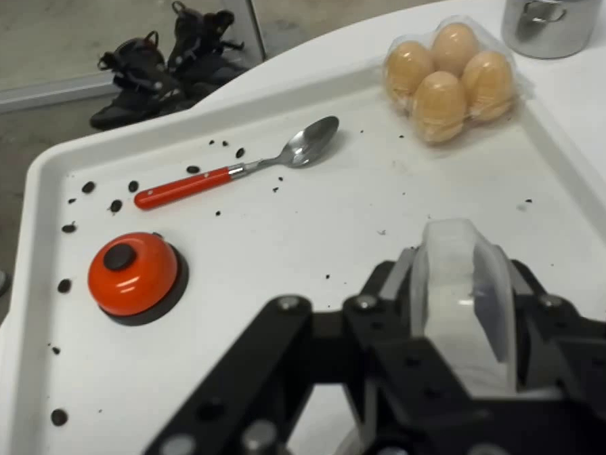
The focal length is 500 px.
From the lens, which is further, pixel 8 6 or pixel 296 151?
pixel 8 6

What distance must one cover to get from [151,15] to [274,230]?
189.2 centimetres

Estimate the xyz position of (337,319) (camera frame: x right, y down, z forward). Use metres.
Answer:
(0.009, 0.024, 0.131)

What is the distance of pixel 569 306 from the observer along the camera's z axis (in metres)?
0.123

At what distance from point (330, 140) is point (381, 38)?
0.179m

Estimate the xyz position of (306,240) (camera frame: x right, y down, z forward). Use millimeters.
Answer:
(3, 10, 394)

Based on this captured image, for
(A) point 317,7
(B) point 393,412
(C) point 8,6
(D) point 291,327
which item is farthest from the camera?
(C) point 8,6

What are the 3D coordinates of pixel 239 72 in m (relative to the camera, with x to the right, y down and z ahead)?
(-0.195, -0.481, 1.571)

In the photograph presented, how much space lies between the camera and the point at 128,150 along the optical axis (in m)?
0.487

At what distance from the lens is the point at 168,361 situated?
0.360 m

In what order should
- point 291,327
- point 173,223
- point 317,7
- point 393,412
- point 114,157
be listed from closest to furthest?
point 393,412 < point 291,327 < point 173,223 < point 114,157 < point 317,7

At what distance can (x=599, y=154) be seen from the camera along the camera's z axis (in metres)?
0.389

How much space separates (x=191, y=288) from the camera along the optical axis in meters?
0.390

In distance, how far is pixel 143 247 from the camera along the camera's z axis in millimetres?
373

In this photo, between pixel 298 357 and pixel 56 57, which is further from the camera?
pixel 56 57

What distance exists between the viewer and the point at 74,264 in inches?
16.80

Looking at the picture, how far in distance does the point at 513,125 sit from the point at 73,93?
1.804 metres

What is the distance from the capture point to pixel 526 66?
1.515ft

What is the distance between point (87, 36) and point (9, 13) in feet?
1.456

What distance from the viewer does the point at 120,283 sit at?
1.191 ft

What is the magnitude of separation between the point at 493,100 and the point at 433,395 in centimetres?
35.2

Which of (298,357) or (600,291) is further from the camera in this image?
(600,291)

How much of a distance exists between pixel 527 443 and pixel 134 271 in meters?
0.325
